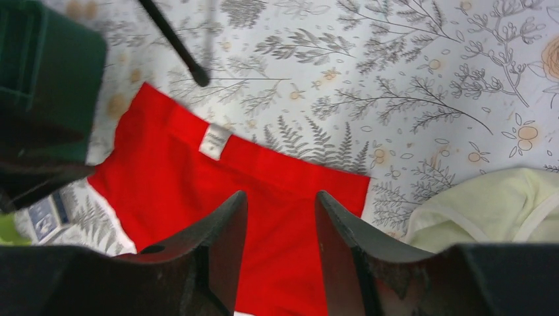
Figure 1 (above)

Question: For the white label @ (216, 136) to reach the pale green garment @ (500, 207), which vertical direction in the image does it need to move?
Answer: down

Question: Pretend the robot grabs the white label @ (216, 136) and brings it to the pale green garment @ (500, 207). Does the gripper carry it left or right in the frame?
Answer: right

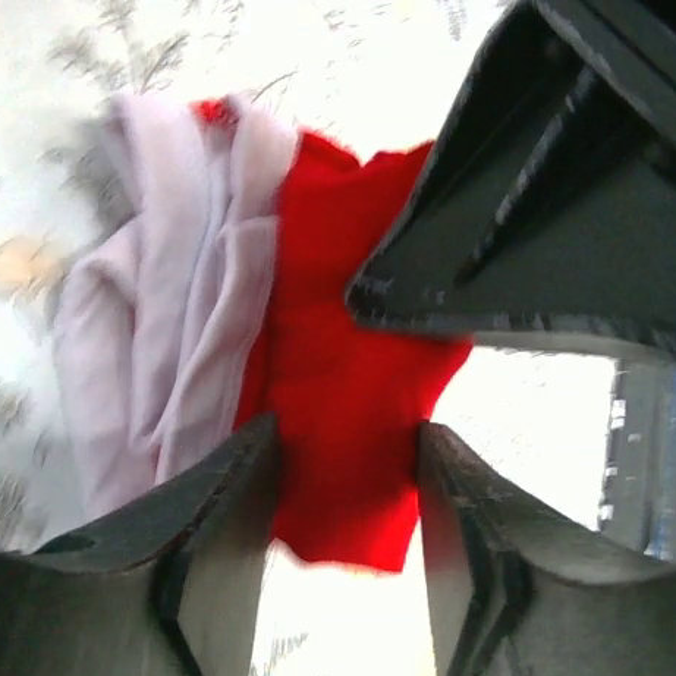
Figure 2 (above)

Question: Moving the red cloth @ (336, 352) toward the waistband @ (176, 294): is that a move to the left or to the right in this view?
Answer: left

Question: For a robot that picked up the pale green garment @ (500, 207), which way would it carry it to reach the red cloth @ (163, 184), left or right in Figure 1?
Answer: left

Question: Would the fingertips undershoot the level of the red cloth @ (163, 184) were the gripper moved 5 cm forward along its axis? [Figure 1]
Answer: yes

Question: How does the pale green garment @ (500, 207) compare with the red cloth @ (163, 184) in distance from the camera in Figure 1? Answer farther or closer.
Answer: closer

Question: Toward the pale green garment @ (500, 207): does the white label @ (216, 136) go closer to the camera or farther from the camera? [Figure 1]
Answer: closer

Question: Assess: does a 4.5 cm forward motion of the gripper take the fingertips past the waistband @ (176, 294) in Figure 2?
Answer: yes

